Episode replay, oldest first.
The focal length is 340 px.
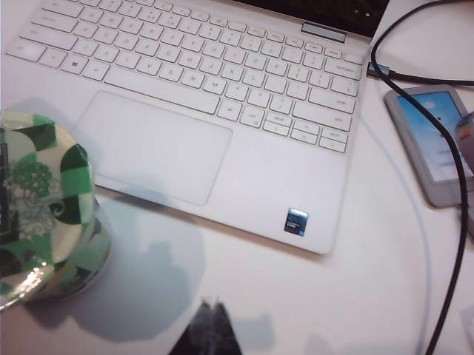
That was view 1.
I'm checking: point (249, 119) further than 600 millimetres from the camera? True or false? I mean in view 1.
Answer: False
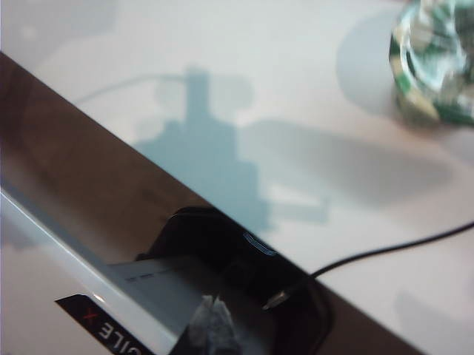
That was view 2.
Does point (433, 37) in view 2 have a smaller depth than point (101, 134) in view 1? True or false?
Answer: True
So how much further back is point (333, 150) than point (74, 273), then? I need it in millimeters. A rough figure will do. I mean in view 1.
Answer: 100 millimetres
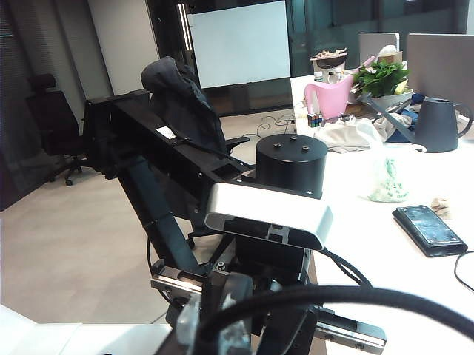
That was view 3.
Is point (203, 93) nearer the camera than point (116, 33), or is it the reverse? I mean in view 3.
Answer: Point (203, 93)
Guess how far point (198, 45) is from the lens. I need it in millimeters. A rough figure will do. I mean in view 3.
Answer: 4428 millimetres
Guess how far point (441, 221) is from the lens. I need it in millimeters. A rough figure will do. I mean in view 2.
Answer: 252 millimetres
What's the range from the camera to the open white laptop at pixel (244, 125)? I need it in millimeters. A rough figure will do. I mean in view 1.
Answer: 263 millimetres
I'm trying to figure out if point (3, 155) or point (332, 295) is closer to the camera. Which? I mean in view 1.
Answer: Point (3, 155)
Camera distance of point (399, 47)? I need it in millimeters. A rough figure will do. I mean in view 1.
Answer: 318 millimetres
